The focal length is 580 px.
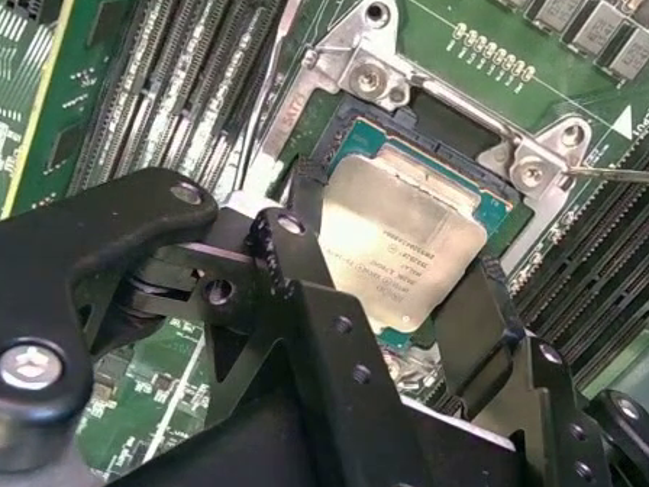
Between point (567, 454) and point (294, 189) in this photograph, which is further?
point (294, 189)

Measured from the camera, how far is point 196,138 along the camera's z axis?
14.6 cm

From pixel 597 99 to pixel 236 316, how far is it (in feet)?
0.33

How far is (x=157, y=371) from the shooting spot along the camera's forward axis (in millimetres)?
184

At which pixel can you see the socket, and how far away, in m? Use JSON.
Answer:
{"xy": [442, 123], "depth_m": 0.141}

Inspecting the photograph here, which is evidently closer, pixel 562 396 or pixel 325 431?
pixel 325 431

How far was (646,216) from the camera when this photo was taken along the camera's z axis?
0.484 ft

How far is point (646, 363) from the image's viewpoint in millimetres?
169

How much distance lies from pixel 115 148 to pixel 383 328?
0.09m

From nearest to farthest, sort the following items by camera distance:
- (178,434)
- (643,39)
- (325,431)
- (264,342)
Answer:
(325,431)
(264,342)
(643,39)
(178,434)

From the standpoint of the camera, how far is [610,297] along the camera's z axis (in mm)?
160

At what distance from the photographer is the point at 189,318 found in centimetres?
10.8

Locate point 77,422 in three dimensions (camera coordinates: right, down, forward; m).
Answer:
(-0.028, 0.020, 0.065)

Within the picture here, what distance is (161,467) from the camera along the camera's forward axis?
6.4 cm

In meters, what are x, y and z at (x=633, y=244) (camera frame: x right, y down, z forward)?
(0.085, 0.000, 0.153)

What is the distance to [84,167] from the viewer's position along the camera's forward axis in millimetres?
150

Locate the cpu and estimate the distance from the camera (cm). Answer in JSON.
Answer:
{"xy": [404, 248], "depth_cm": 14.9}

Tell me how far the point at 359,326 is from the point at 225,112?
0.08 m

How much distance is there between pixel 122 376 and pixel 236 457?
0.13 m
